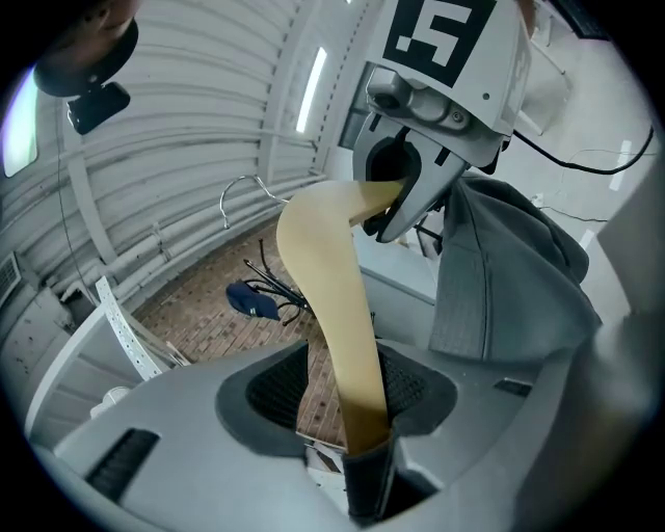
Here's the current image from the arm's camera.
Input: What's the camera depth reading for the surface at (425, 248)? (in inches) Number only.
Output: 109.1
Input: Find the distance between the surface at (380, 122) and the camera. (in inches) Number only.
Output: 4.5
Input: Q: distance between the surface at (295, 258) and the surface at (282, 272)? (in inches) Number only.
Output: 55.3
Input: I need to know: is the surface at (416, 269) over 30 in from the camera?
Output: Yep
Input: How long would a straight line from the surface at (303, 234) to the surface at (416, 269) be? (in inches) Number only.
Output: 41.7
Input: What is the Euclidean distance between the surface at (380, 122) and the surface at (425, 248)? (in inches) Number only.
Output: 124.8
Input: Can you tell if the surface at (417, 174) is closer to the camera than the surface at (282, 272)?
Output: Yep
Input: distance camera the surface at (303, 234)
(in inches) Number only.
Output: 3.9
